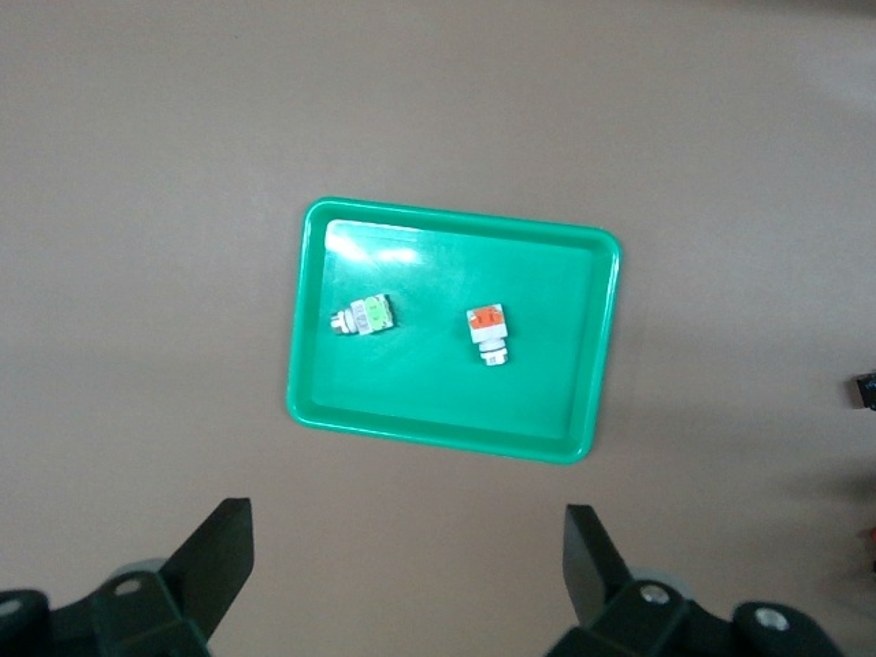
if the hand moves 0.2 m straight ahead, does it still fall short of the tray at pixel (446, 430)
Yes
How far should you strafe to line up with the tray at pixel (446, 430) in m?
Right by 0.015 m
